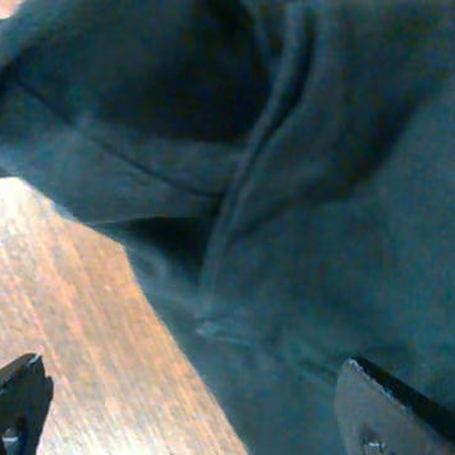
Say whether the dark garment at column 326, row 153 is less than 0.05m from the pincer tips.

Nope.

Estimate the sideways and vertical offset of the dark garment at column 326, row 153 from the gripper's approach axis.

0.044m right and 0.037m up.

